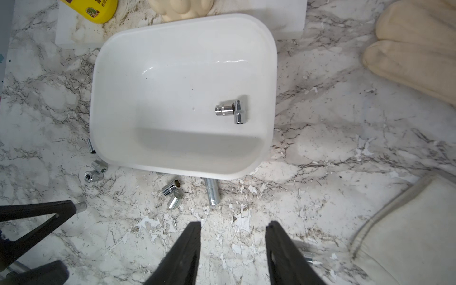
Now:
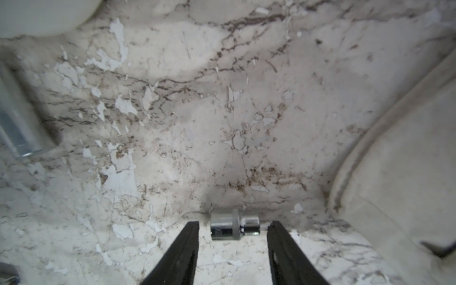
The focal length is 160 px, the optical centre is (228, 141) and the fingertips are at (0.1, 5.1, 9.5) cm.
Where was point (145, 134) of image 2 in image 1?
[258, 202]
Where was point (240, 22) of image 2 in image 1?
[305, 165]
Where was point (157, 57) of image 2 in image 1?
[269, 173]
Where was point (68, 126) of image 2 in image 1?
[226, 193]
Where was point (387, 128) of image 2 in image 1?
[379, 220]
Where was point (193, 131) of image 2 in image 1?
[281, 204]
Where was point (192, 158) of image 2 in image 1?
[278, 217]
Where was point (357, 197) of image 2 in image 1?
[367, 255]
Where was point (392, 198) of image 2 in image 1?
[389, 260]
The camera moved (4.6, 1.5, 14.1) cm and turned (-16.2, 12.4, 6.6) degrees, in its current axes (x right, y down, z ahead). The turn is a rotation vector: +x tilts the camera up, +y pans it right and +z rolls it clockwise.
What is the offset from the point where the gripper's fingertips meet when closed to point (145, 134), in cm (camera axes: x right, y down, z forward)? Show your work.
Match in image 1: (258, 202)
Lens distortion: small
Corrected for the turn = (258, 202) rotated by (16.2, -12.4, -6.6) degrees = (226, 152)
Shift in x = 226 - 145 = 81 px
Pixels from centre = 226 - 228 = -2 px
Depth = (focal length · move right - pixels from centre · move ahead) / shift = (160 · 4.6 - (-2) · 14.1) / 81 = (736 - (-28.2)) / 81 = 764.2 / 81 = 9.4 cm
Right of the camera = (x - centre x) · depth / focal length = (145 - 228) · 9.4 / 160 = -4.9 cm
Down from the camera = (y - centre y) · depth / focal length = (134 - 141) · 9.4 / 160 = -0.4 cm
Offset = (right, down, depth) - fingertips = (-4.9, -0.4, 9.4) - (0.1, 5.1, 9.5) = (-5.0, -5.5, -0.1) cm
Between the fingers? no
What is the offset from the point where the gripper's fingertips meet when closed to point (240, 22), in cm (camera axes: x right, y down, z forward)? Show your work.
Match in image 1: (305, 165)
Lens distortion: small, but non-square pixels can throw off triangulation
Depth by eye ≈ 8.0 cm
Right of the camera ≈ 0.6 cm
Down from the camera ≈ -5.5 cm
Offset = (right, down, depth) - fingertips = (0.6, -5.5, 8.0) - (0.1, 5.1, 9.5) = (0.5, -10.6, -1.5) cm
Between the fingers? no
